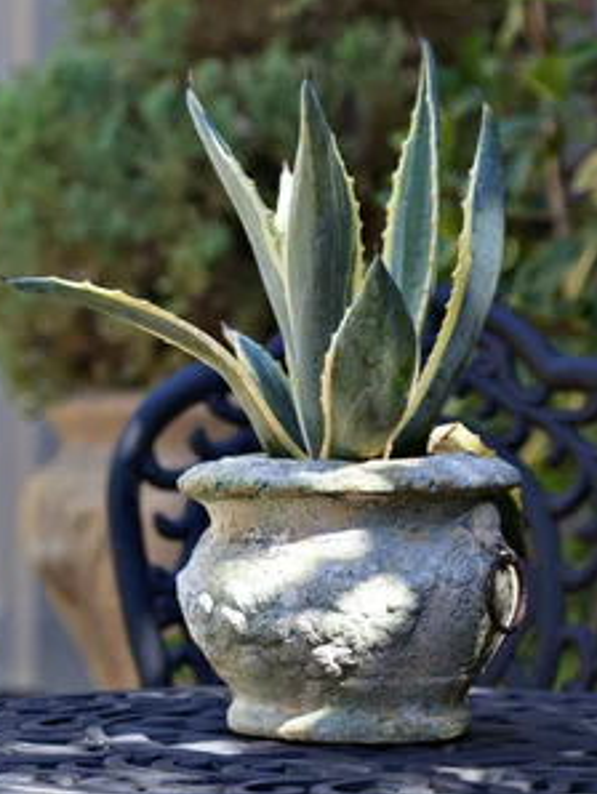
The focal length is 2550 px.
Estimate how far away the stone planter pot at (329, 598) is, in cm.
167.8
